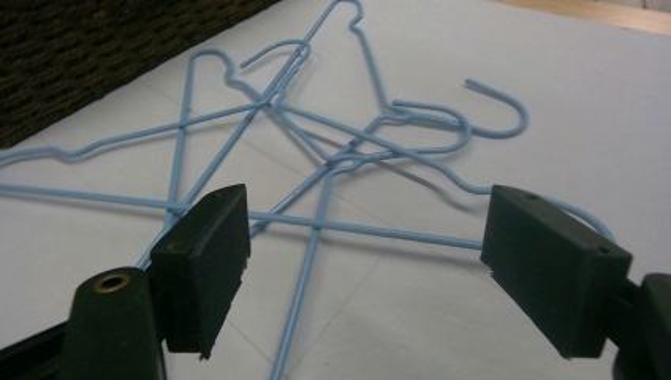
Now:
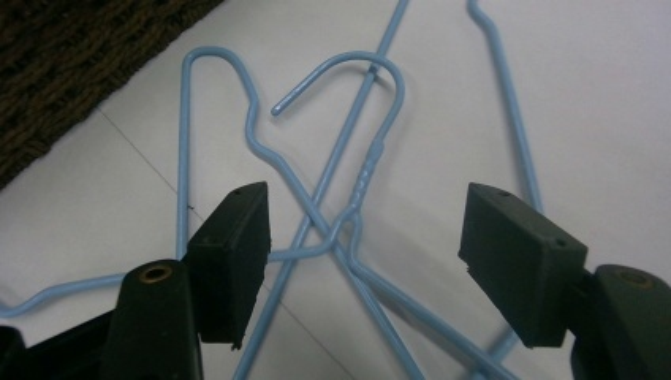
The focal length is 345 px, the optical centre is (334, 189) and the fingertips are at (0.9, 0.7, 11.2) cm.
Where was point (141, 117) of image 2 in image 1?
[163, 80]
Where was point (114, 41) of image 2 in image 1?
[153, 41]
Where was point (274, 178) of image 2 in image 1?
[240, 94]
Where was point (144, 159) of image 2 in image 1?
[164, 95]
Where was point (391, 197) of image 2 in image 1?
[305, 94]
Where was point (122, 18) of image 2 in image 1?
[159, 29]
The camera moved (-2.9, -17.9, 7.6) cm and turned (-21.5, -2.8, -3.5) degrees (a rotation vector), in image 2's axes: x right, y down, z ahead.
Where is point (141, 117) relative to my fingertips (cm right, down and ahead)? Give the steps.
Match in image 1: (163, 80)
Lens distortion: small
Without the rotation = (163, 80) rotated by (21.5, 2.8, 3.5) degrees = (160, -98)
Shift in y = -98 - 117 = -215 px
Pixels from centre = -98 - 189 = -287 px
Depth = (focal length · move down - pixels from centre · move ahead) / shift = (345 · (-17.9) - (-287) · 7.6) / (-215) = (-6175.5 - (-2181.2)) / (-215) = -3994.3 / (-215) = 18.6 cm
Right of the camera = (x - centre x) · depth / focal length = (141 - 334) · 18.6 / 345 = -10.4 cm
Down from the camera = (y - centre y) · depth / focal length = (117 - 189) · 18.6 / 345 = -3.9 cm
From the fingertips = (right, down, depth) - fingertips = (-10.4, -3.9, 18.6) - (0.9, 0.7, 11.2) = (-11.3, -4.6, 7.4) cm
Is that point where the fingertips would close? no
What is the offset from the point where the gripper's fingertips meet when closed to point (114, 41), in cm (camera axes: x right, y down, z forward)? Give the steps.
Match in image 1: (153, 41)
Lens distortion: small
Without the rotation = (153, 41) rotated by (21.5, 2.8, 3.5) degrees = (141, -160)
Shift in y = -160 - 41 = -201 px
Pixels from centre = -160 - 189 = -349 px
Depth = (focal length · move down - pixels from centre · move ahead) / shift = (345 · (-17.9) - (-349) · 7.6) / (-201) = (-6175.5 - (-2652.4)) / (-201) = -3523.1 / (-201) = 17.5 cm
Right of the camera = (x - centre x) · depth / focal length = (114 - 334) · 17.5 / 345 = -11.2 cm
Down from the camera = (y - centre y) · depth / focal length = (41 - 189) · 17.5 / 345 = -7.5 cm
From the fingertips = (right, down, depth) - fingertips = (-11.2, -7.5, 17.5) - (0.9, 0.7, 11.2) = (-12.1, -8.2, 6.3) cm
Is that point where the fingertips would close? no
